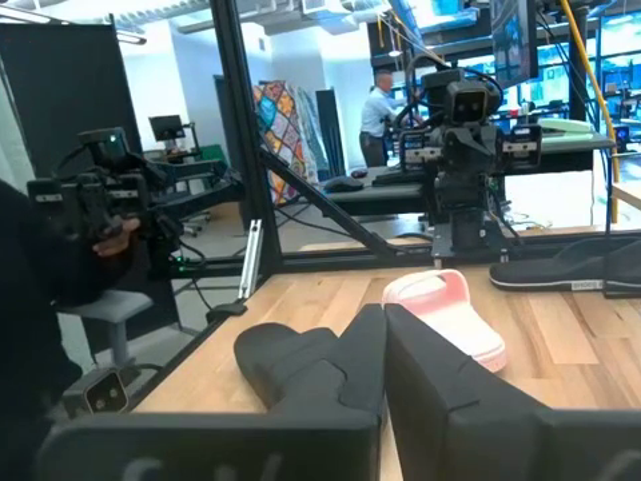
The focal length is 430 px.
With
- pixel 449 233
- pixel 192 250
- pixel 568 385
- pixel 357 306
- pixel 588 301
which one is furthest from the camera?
pixel 192 250

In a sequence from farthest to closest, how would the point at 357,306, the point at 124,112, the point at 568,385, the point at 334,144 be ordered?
the point at 334,144 > the point at 124,112 > the point at 357,306 > the point at 568,385

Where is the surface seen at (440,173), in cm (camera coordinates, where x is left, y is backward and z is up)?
(-19.5, -69.5, 10.9)

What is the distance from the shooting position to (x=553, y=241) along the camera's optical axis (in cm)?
70.5

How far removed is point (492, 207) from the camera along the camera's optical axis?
0.730m

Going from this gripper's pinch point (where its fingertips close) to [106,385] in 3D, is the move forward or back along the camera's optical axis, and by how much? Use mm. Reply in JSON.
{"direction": "forward", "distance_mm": 332}

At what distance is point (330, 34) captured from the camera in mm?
4509

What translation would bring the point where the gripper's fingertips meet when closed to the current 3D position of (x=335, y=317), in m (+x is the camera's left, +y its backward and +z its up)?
(-0.005, -0.494, -0.087)

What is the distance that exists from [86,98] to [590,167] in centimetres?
196.5

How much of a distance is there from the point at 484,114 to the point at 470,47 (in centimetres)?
419.6

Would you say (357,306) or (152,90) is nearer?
(357,306)

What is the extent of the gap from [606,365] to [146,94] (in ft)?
15.107

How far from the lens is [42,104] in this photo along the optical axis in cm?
178.8

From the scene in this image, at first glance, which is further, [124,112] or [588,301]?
[124,112]

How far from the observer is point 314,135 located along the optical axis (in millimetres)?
4777

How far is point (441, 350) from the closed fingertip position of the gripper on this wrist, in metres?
0.032

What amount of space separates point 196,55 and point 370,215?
13.407 feet

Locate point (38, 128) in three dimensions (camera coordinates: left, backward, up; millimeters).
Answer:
(1113, -1772, 441)

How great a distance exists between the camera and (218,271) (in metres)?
0.873

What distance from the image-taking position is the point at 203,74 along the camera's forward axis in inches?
180.42

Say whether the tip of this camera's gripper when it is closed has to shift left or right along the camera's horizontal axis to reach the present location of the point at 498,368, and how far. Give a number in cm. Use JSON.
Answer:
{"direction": "right", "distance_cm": 15.6}

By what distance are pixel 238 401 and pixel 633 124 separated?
15.716ft

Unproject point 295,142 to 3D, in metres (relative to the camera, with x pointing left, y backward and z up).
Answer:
(0.258, -4.722, 1.059)

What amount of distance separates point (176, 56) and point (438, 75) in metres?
4.436

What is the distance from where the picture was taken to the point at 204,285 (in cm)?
86.1

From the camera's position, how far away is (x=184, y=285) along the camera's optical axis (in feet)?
2.970

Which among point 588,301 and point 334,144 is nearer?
point 588,301
